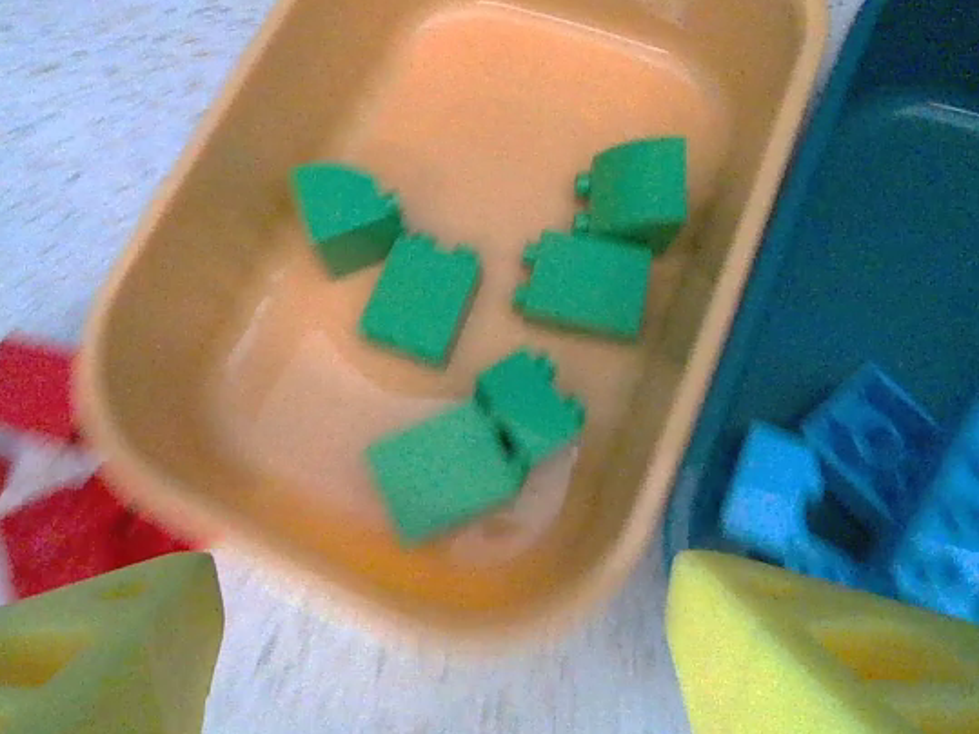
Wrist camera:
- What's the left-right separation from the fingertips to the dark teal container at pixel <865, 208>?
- 153 mm to the right
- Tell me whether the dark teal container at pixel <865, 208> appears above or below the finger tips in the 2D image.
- Above
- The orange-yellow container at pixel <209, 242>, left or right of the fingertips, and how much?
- 75 mm to the left
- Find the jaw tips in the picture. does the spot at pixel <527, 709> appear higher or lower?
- Lower
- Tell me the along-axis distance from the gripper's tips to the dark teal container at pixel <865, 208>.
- About 177 mm
